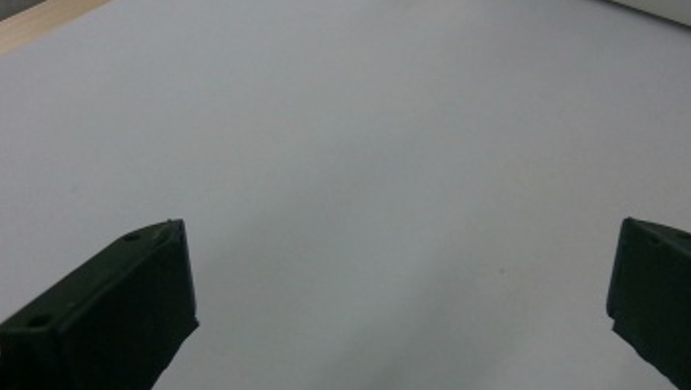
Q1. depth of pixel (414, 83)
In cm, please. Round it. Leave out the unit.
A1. 26

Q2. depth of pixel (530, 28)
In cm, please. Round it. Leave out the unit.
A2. 28

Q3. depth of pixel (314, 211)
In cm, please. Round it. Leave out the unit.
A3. 21

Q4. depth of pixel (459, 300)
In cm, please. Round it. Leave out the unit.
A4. 18

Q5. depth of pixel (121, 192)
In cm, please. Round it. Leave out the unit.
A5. 23

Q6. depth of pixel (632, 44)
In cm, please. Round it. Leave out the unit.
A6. 26

